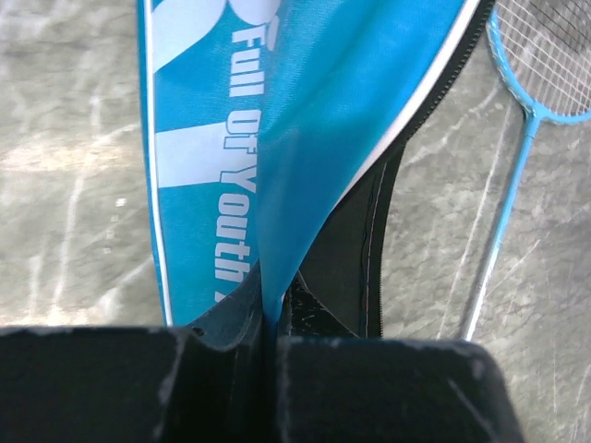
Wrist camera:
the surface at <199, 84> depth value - 177 millimetres
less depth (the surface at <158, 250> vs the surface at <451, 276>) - the surface at <158, 250>
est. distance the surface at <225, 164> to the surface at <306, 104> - 69 millimetres
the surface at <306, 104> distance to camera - 114 millimetres
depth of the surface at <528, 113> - 315 millimetres
